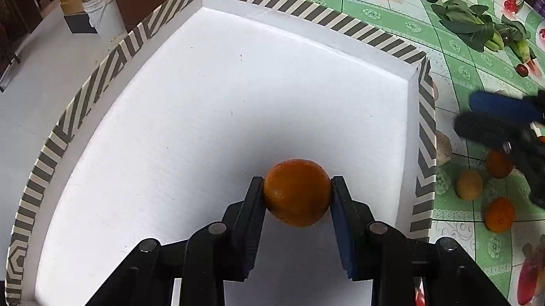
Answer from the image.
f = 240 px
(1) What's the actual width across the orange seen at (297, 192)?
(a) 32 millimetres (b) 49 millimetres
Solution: (a)
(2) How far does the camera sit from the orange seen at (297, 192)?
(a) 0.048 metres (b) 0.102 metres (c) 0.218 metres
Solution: (b)
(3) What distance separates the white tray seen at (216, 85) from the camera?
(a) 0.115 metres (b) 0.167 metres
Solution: (b)
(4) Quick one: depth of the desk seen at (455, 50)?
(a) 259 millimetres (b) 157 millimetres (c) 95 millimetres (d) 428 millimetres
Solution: (a)
